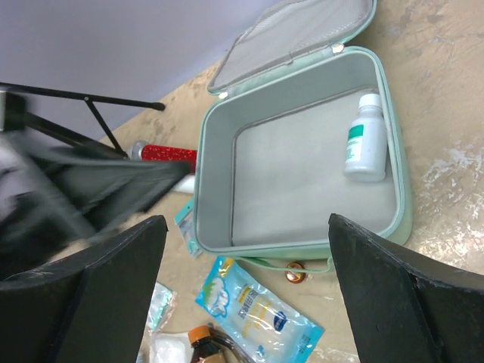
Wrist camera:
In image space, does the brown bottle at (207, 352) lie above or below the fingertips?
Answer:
Below
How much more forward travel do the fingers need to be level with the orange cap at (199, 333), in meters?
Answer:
0.021
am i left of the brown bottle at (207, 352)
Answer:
No
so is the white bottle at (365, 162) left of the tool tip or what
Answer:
No
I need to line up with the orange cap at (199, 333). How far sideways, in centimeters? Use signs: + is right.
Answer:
-6.4
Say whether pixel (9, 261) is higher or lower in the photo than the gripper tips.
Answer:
Lower
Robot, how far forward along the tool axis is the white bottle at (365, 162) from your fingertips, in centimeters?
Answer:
14.2
